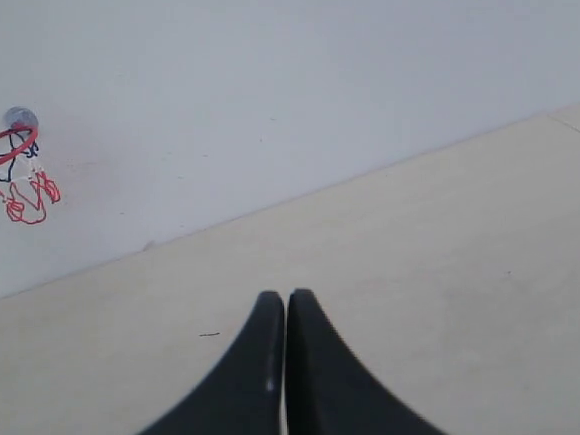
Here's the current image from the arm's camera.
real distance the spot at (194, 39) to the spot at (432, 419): 47.9 centimetres
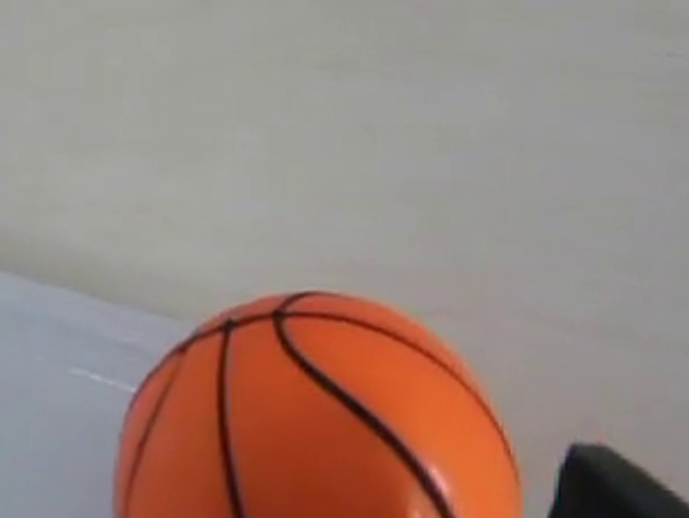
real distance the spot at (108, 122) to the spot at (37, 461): 9.2 centimetres
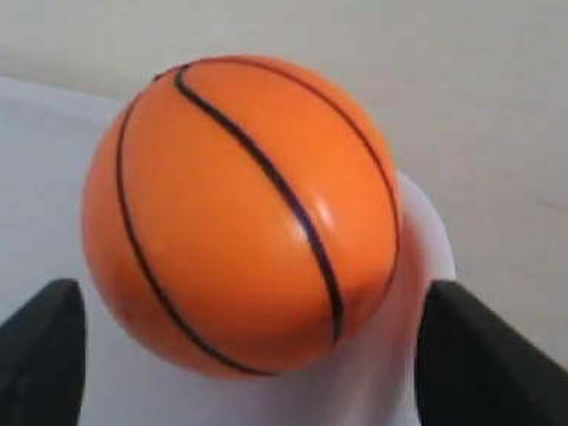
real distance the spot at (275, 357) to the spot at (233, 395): 4.8 centimetres
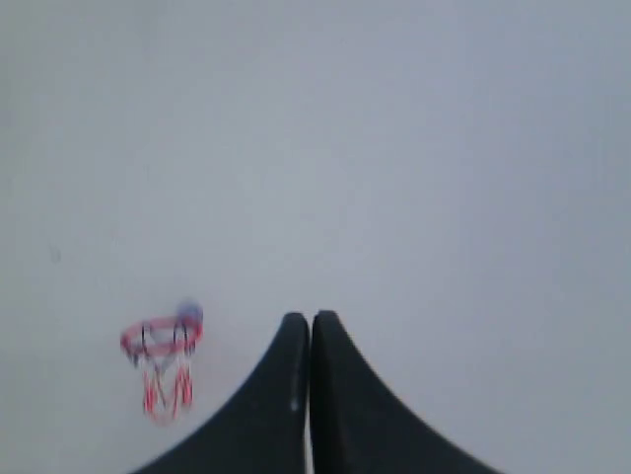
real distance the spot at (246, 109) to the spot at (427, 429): 65.3 centimetres
